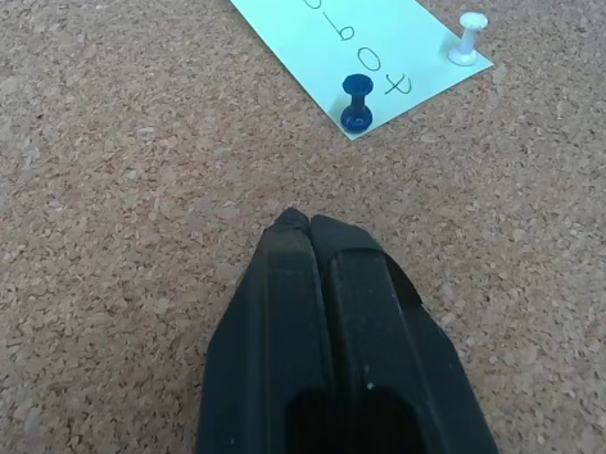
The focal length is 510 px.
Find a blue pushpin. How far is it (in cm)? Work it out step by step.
Pixel: (357, 103)
Edge pixels: (355, 132), (357, 73)
Apparent span = sqrt((357 - 355)**2 + (132 - 73)**2) = 59 px
Physical span ~ 1.4 cm
Distance from the camera = focal length * physical span / apparent span = 510 * 1.4 / 59 = 12.1 cm
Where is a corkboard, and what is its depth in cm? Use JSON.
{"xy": [45, 200], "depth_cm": 11.2}
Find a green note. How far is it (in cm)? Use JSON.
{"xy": [326, 13], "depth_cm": 15.0}
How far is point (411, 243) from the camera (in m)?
0.108
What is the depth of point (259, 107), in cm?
12.9
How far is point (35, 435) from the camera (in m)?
0.086
